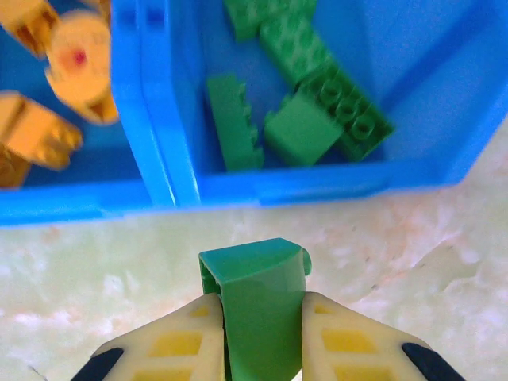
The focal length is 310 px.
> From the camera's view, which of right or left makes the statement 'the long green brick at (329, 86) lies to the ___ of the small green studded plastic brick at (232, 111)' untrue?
Left
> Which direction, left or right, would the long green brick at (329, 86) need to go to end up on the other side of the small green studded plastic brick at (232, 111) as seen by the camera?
Left
